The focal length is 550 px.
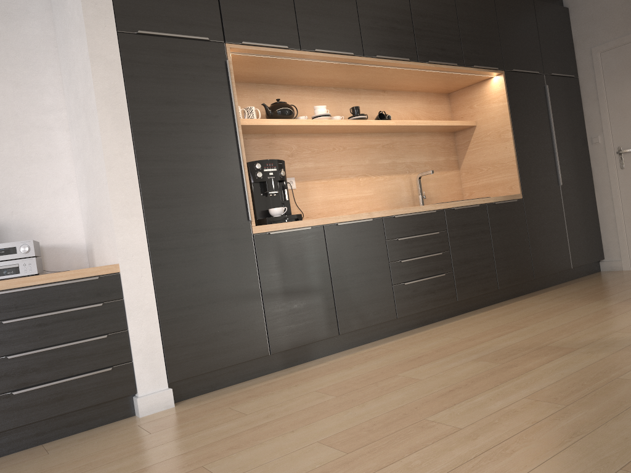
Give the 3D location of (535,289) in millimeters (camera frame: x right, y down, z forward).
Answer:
(1895, 459, 4702)

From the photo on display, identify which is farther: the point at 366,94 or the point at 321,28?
the point at 366,94

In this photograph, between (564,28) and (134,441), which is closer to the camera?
(134,441)

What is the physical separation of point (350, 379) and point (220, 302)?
2.63 ft

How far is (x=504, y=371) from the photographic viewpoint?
2523 mm

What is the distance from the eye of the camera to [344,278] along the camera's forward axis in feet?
11.3

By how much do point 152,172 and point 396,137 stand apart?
2456 millimetres

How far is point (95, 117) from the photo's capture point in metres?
2.67

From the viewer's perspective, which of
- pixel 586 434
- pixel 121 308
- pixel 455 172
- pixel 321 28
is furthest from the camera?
pixel 455 172

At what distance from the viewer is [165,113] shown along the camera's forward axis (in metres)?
2.85

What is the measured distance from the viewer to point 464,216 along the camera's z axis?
416cm

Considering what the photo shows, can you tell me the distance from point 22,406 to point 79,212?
1159 mm

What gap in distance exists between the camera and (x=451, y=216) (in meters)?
4.07

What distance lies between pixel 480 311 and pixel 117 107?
9.55 feet

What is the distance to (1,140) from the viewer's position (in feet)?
9.60

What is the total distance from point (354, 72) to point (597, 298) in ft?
7.92

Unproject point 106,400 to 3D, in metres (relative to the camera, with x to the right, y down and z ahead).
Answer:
(-0.98, 0.77, 2.56)

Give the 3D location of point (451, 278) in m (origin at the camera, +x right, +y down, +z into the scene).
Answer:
(1.00, 0.31, 4.02)

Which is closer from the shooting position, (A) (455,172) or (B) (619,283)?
(B) (619,283)

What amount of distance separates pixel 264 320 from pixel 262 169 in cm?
90

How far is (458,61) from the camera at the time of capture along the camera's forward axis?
168 inches

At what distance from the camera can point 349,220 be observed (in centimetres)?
350

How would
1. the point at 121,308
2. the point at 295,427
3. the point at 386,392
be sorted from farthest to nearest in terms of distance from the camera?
the point at 121,308, the point at 386,392, the point at 295,427
